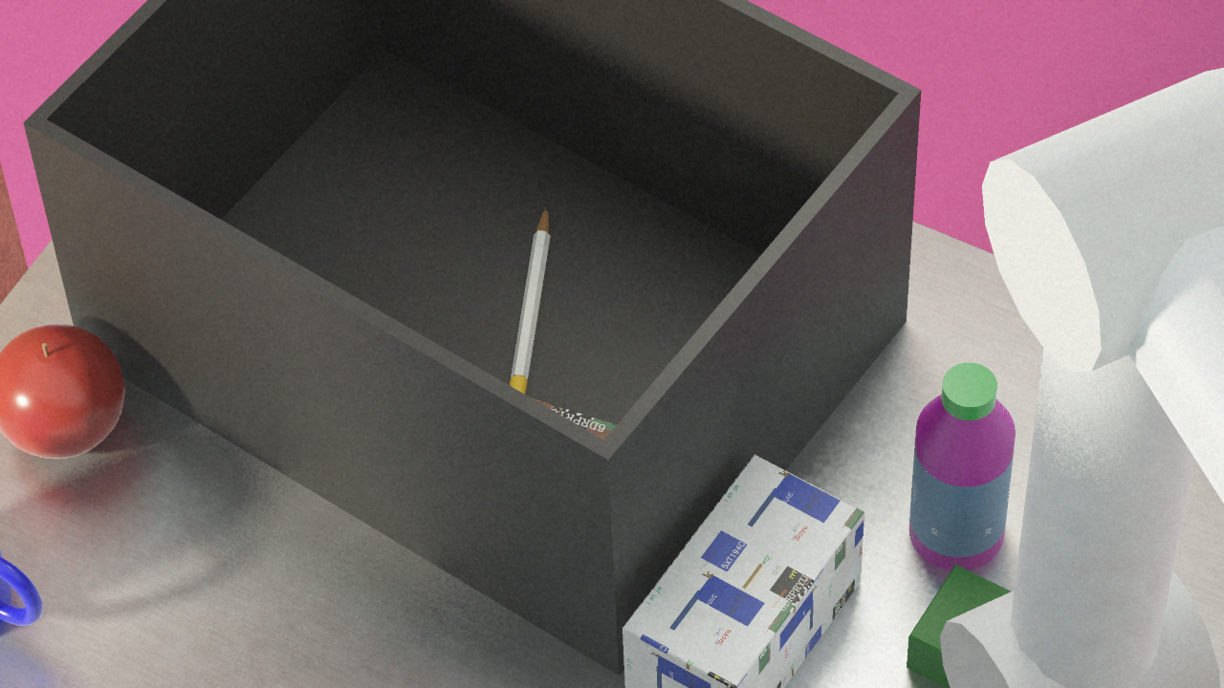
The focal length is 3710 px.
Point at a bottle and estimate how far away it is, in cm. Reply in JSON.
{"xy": [962, 471], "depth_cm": 205.2}
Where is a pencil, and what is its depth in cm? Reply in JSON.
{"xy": [531, 305], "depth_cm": 223.9}
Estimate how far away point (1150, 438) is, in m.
1.632
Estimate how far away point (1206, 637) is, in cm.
183.3
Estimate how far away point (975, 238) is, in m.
3.039
